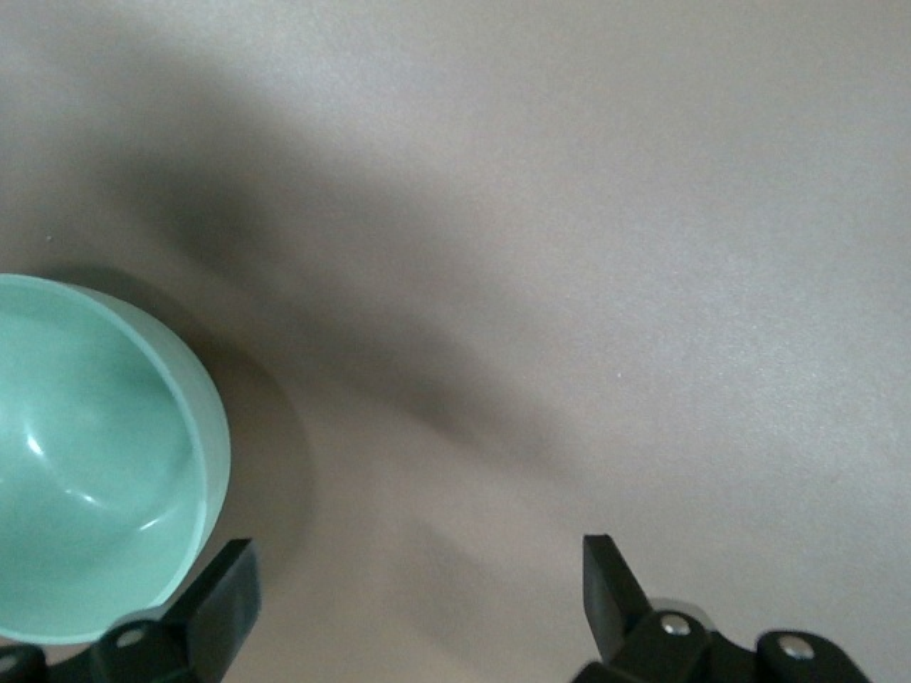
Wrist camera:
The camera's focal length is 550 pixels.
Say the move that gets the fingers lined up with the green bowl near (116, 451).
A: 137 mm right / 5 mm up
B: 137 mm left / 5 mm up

B

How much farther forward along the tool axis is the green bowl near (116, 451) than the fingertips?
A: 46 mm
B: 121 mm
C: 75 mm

C

